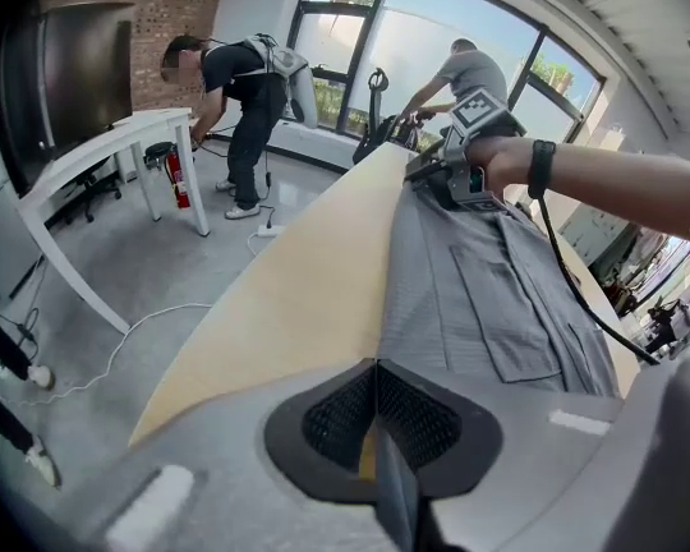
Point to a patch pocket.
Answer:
(523, 326)

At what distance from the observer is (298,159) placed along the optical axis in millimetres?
2143

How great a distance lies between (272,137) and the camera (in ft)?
6.63

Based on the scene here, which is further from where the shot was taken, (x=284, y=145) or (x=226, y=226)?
(x=284, y=145)

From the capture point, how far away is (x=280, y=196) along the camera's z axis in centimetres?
159.8

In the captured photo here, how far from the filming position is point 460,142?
20.3 centimetres

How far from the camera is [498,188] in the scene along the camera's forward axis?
200 mm

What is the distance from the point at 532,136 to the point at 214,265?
10.345ft

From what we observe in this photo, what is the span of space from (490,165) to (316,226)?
246 mm

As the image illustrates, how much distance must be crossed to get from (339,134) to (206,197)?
1614mm

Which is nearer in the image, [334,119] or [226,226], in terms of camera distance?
[226,226]

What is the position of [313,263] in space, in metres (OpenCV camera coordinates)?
(-0.031, -0.012, 0.187)

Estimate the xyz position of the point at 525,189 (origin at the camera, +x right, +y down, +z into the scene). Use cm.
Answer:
(224.5, -108.9, 165.9)

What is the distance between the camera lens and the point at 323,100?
182.1 centimetres

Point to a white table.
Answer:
(95, 155)

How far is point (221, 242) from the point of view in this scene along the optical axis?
115.0 centimetres

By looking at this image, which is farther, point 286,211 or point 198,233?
point 286,211

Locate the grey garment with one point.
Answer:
(498,288)

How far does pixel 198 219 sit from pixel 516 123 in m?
1.48

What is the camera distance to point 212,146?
2.03 metres
